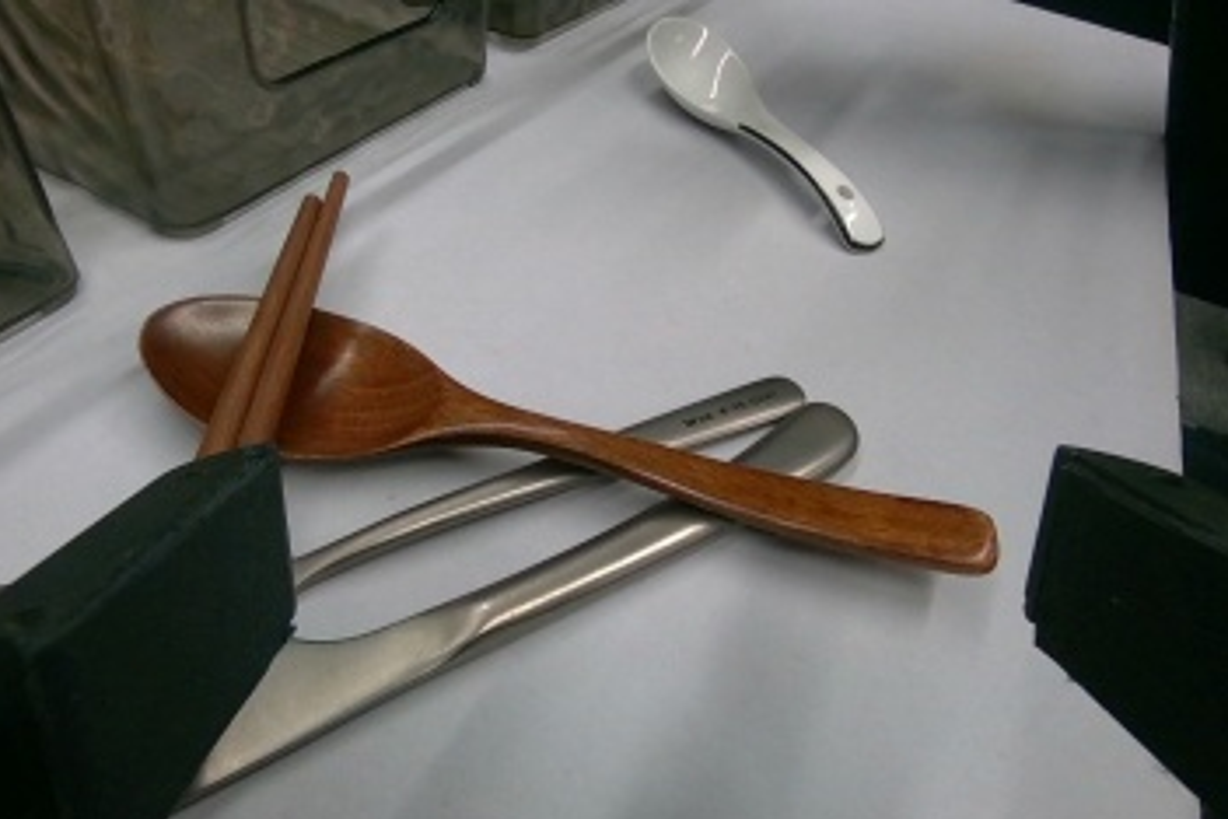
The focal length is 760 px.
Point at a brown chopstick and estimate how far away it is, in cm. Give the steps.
Location: (260, 376)
Opposite edges: (256, 309), (307, 331)
Span in the image = √((307 − 256)² + (331 − 309)²) = 56 px
Physical span ≈ 1.2 cm
Distance from the camera = focal length × physical span ÷ span in the image = 760 × 1.2 ÷ 56 = 16.3 cm
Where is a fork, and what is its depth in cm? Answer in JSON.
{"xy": [743, 411], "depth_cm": 18.9}
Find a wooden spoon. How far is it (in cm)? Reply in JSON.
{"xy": [376, 404], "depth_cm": 16.3}
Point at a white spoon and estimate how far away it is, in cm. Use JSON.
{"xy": [697, 61], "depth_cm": 30.1}
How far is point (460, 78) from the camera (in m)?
0.284
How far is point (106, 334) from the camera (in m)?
0.182
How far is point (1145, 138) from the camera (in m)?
0.353
